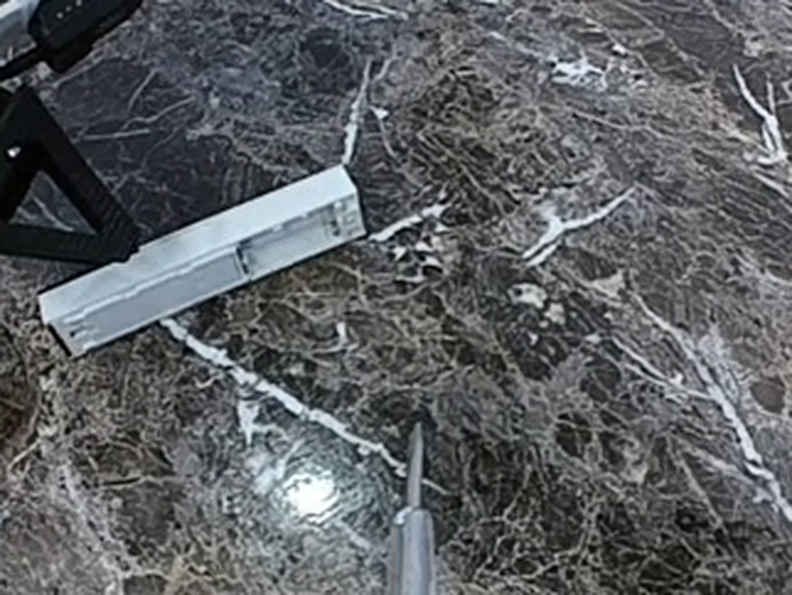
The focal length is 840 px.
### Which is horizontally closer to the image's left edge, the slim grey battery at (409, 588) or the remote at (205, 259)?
The remote.

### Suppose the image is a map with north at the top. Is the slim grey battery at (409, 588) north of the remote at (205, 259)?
No.

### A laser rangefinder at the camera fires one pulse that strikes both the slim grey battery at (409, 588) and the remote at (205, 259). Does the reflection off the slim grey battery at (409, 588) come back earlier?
Yes.

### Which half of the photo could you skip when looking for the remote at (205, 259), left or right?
Right.

